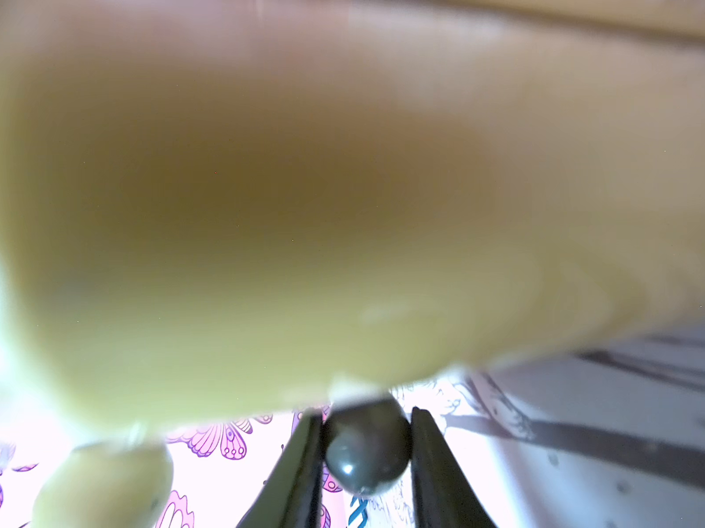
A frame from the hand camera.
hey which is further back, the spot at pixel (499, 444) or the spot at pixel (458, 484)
The spot at pixel (499, 444)
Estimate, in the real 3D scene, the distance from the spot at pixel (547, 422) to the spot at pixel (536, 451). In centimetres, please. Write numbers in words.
One centimetre
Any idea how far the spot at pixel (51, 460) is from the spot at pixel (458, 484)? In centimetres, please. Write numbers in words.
Nine centimetres
